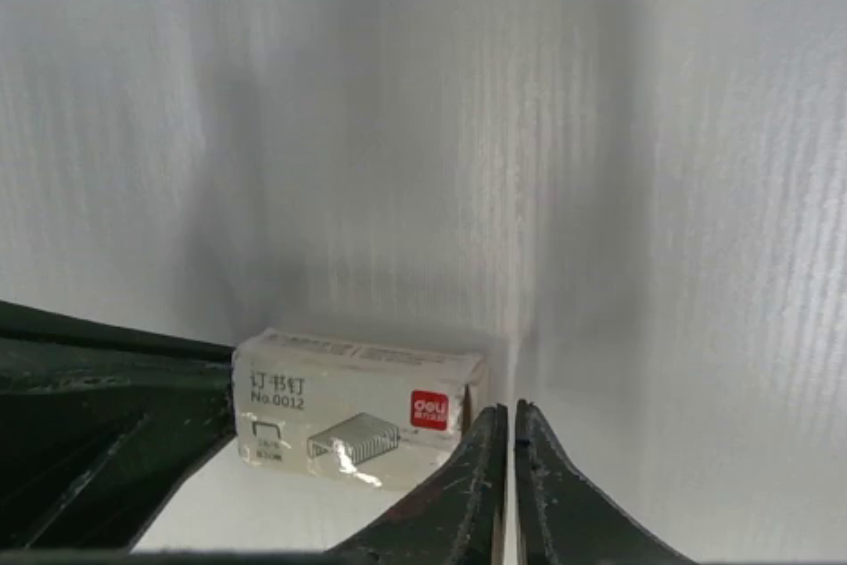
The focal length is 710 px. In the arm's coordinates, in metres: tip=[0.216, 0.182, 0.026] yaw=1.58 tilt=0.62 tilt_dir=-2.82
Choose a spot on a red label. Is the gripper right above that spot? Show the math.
Red label: at (427, 404)
Where the gripper would land: (526, 393)
Error right in the picture ≈ -0.018 m
Error up in the picture ≈ 0.001 m
Picture right, in the arm's axes = (cos(yaw), sin(yaw)) = (cos(1.58), sin(1.58)) = (-0.009, 1.000)
Picture up, in the arm's axes = (-sin(yaw), cos(yaw)) = (-1.000, -0.009)
Move = error right × picture right + error up × picture up = -0.018 × (-0.009, 1.000) + 0.001 × (-1.000, -0.009) = (-0.001, -0.018) m
New position = tip + move = (0.216, 0.182) + (-0.001, -0.018) = (0.215, 0.164) m
Distance to move = √((-0.001)² + (-0.018)²) = 0.018 m
Lined up (within 0.02 m)? 0.018 < 0.02, so yes
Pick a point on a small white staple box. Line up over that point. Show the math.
Small white staple box: at (327, 408)
Where the gripper would land: (526, 393)
Error right in the picture ≈ -0.042 m
Error up in the picture ≈ -0.002 m
Picture right, in the arm's axes = (cos(yaw), sin(yaw)) = (cos(1.58), sin(1.58)) = (-0.009, 1.000)
Picture up, in the arm's axes = (-sin(yaw), cos(yaw)) = (-1.000, -0.009)
Move = error right × picture right + error up × picture up = -0.042 × (-0.009, 1.000) + (-0.002) × (-1.000, -0.009) = (0.002, -0.042) m
New position = tip + move = (0.216, 0.182) + (0.002, -0.042) = (0.218, 0.140) m
Distance to move = √(0.002² + (-0.042)²) = 0.042 m
Lined up to begin with (within 0.02 m)? 0.042 ≥ 0.02, so no
